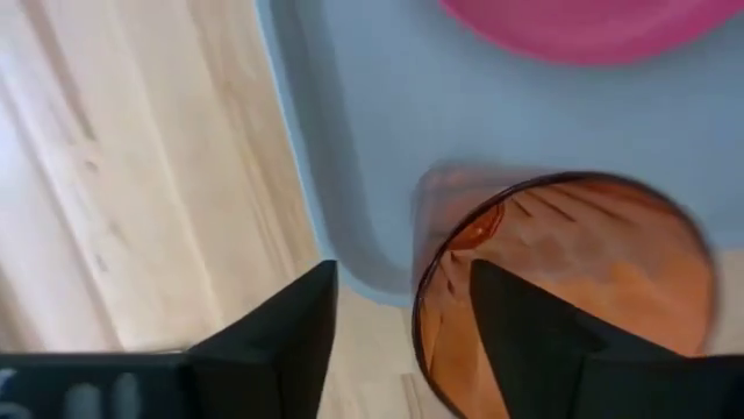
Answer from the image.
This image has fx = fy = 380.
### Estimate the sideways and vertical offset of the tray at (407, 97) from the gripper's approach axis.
Right: 11 mm / up: 42 mm

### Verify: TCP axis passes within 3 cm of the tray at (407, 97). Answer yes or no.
No

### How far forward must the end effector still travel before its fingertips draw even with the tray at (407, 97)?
Approximately 160 mm

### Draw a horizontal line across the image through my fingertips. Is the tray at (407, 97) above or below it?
Above

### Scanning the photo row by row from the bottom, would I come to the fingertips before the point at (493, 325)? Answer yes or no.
No

